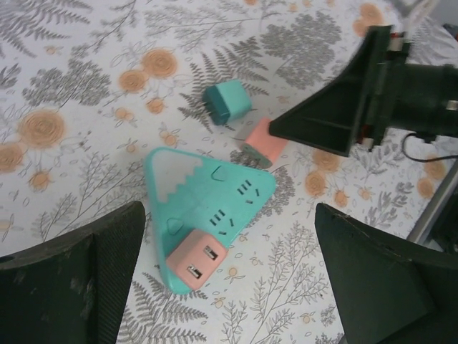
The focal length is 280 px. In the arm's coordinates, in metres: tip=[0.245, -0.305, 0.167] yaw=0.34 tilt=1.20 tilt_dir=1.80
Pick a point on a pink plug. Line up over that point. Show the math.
Pink plug: pixel (199, 254)
Spot straight below the gripper: (200, 228)
Offset right in the picture ~ -0.003 m
Offset up in the picture ~ -0.021 m
Picture right, in the arm's axes = (cos(yaw), sin(yaw)) = (cos(0.34), sin(0.34)) = (0.943, 0.333)
Picture up, in the arm's axes = (-sin(yaw), cos(yaw)) = (-0.333, 0.943)
Move = offset right * picture right + offset up * picture up = -0.003 * (0.943, 0.333) + (-0.021) * (-0.333, 0.943) = (0.004, -0.021) m
Goal = tip + move = (0.245, -0.305) + (0.004, -0.021) = (0.249, -0.326) m
Distance to move = sqrt(0.004**2 + (-0.021)**2) = 0.021 m
Lined up before the move (within 0.02 m)? 0.021 >= 0.02, so no
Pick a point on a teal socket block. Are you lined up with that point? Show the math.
Teal socket block: pixel (226, 99)
Spot straight below the gripper: (200, 228)
Offset right in the picture ~ 0.030 m
Offset up in the picture ~ 0.147 m
Picture right, in the arm's axes = (cos(yaw), sin(yaw)) = (cos(0.34), sin(0.34)) = (0.943, 0.333)
Picture up, in the arm's axes = (-sin(yaw), cos(yaw)) = (-0.333, 0.943)
Move = offset right * picture right + offset up * picture up = 0.030 * (0.943, 0.333) + 0.147 * (-0.333, 0.943) = (-0.021, 0.149) m
Goal = tip + move = (0.245, -0.305) + (-0.021, 0.149) = (0.224, -0.156) m
Distance to move = sqrt((-0.021)**2 + 0.149**2) = 0.150 m
Lined up (within 0.02 m)? 0.150 >= 0.02, so no
